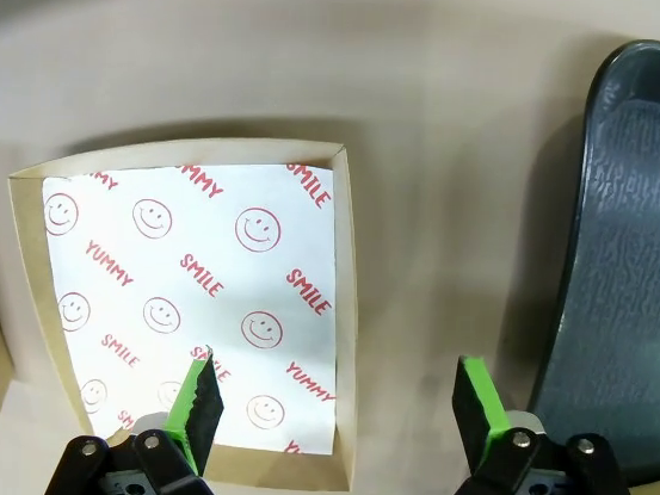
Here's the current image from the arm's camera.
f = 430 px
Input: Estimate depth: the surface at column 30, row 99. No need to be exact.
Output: 153 mm
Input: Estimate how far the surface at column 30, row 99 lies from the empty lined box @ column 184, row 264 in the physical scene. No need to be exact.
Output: 106 mm
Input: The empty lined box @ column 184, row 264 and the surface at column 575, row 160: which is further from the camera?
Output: the empty lined box @ column 184, row 264
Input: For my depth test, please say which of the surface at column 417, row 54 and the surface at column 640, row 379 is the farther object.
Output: the surface at column 640, row 379
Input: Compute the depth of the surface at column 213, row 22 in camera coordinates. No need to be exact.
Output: 139 mm
